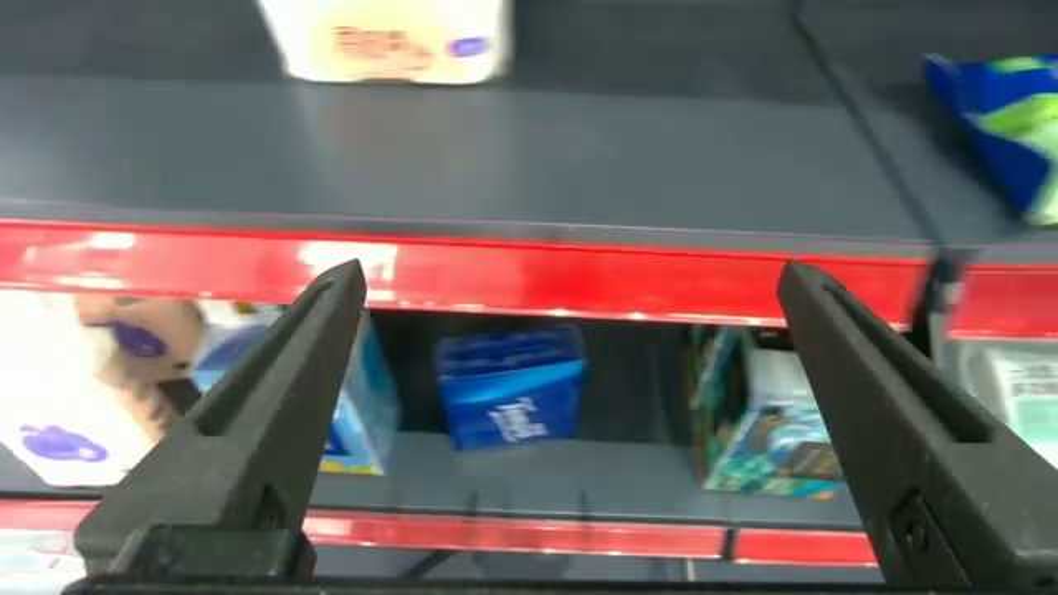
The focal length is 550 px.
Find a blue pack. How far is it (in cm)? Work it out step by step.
Pixel: (508, 372)
Edge pixels: (442, 396), (581, 379)
Span in pixels = √((581 - 442)² + (396 - 379)²) = 140 px
Actual span ≈ 13.7 cm
Depth = focal length · actual span / span in pixels = 550 · 13.7 / 140 = 53.8 cm
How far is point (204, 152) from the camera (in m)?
0.308
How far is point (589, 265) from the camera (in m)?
0.260
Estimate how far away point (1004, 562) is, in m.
0.064
